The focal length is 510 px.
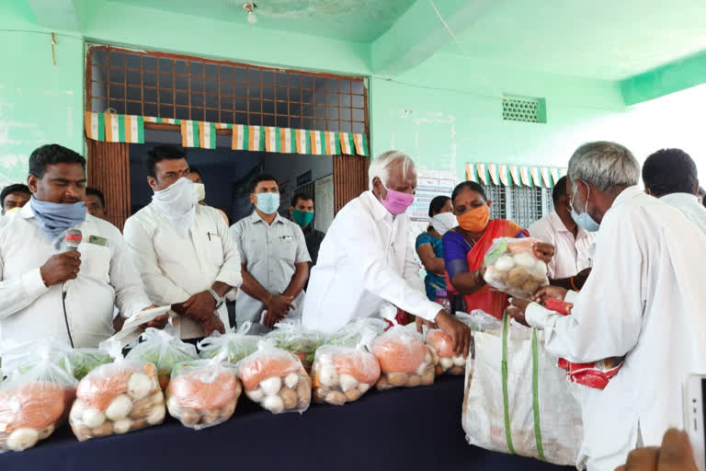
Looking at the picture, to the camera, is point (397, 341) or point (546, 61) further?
point (546, 61)

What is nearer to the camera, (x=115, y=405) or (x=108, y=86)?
(x=115, y=405)

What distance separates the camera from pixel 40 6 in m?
3.86

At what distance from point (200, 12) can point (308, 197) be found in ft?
6.46

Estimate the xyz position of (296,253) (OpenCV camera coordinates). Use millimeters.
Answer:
(-462, 146, 4195)

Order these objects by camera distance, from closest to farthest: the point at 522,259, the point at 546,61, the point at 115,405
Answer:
the point at 115,405 → the point at 522,259 → the point at 546,61

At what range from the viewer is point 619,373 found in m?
1.45

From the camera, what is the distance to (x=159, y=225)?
8.93 feet

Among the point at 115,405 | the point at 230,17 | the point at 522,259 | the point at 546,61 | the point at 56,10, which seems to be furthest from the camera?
the point at 546,61

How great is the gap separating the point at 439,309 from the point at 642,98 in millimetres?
6459

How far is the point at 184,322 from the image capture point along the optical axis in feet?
8.87

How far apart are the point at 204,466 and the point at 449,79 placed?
17.9ft

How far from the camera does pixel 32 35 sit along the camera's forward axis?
166 inches

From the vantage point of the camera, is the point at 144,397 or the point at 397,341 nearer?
the point at 144,397

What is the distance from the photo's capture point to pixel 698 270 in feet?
4.32

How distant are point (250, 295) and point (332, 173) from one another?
2249 millimetres

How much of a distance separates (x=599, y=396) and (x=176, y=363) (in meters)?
1.28

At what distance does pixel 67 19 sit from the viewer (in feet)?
13.4

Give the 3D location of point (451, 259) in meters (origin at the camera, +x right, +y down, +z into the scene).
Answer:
(0.54, 0.13, 2.79)

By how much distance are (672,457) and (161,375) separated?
4.37 ft

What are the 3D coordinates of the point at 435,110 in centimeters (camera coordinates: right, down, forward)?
(95, -143, 591)

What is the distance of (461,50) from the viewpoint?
591 cm

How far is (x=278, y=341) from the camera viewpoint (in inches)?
73.0
